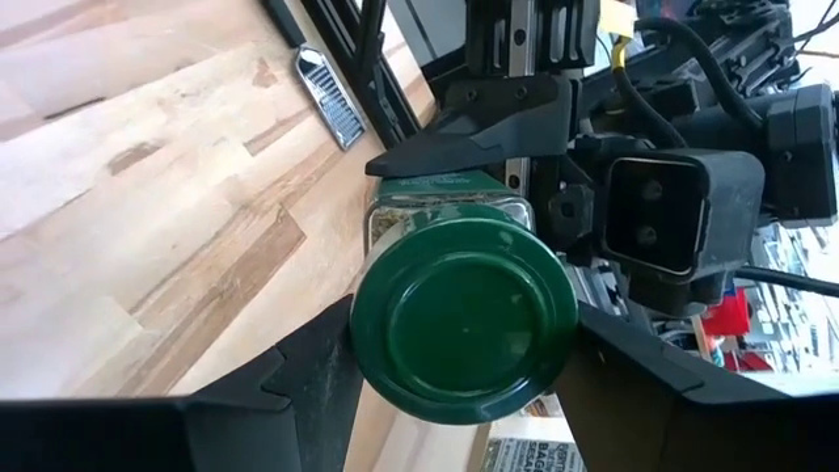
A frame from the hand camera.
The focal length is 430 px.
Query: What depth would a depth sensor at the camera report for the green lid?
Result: approximately 0.082 meters
